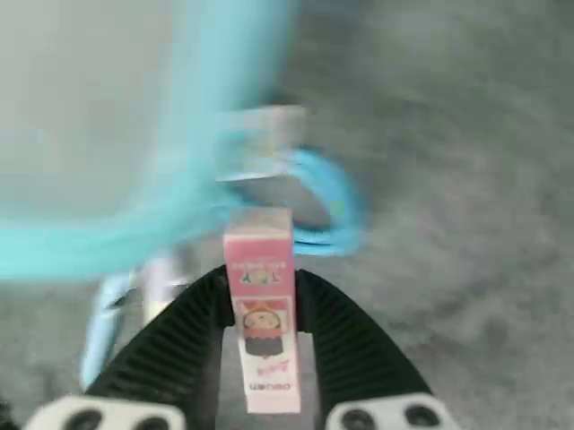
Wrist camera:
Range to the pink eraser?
roughly 12.5 cm
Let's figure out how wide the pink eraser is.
roughly 1.9 cm
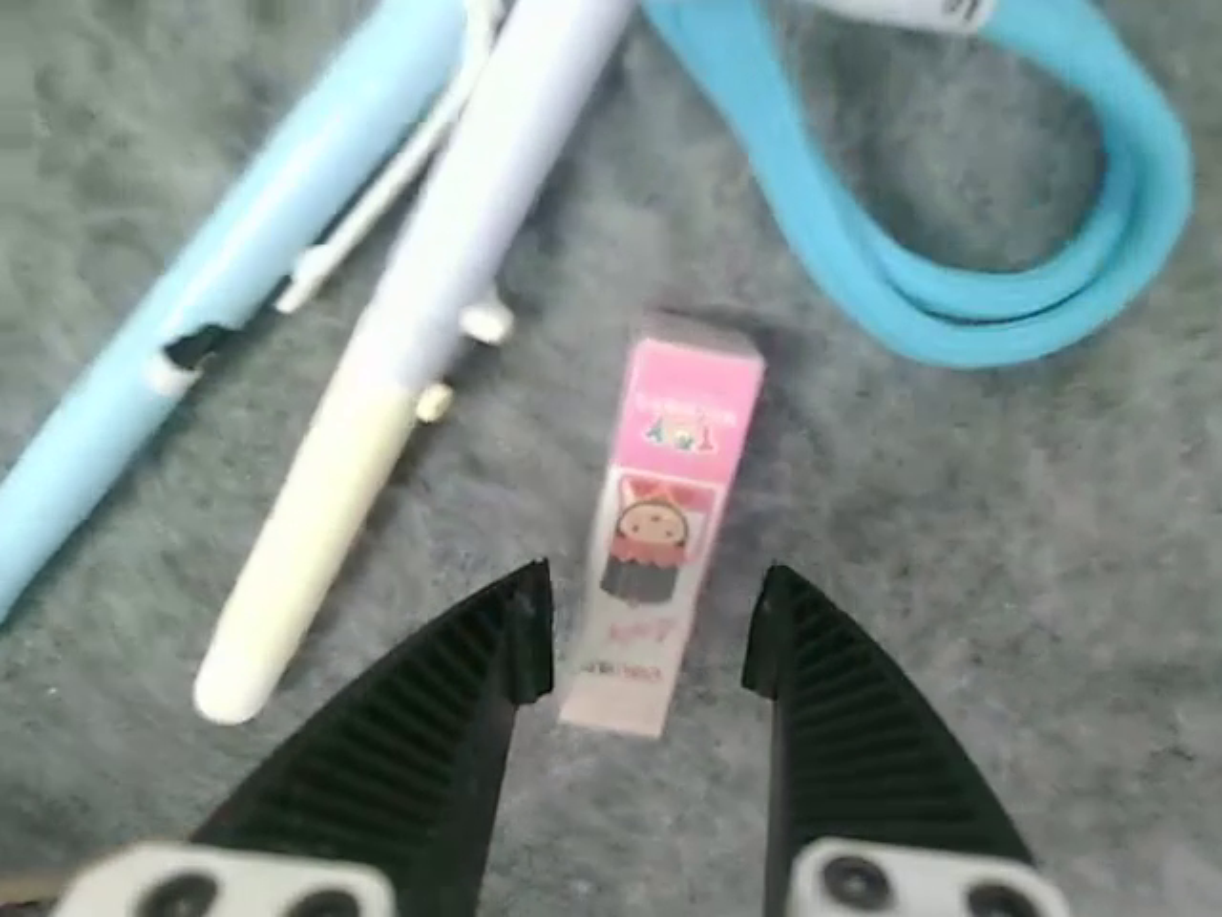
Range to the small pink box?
roughly 11.4 cm
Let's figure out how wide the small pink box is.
roughly 1.7 cm
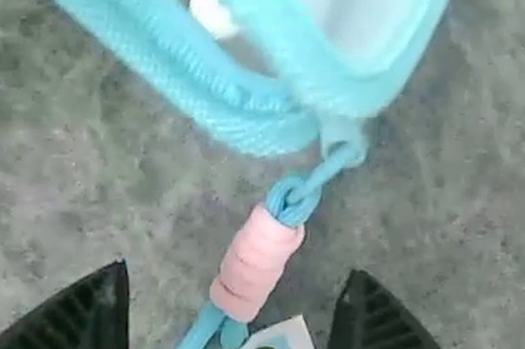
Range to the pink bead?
roughly 16.3 cm
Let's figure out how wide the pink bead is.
roughly 1.5 cm
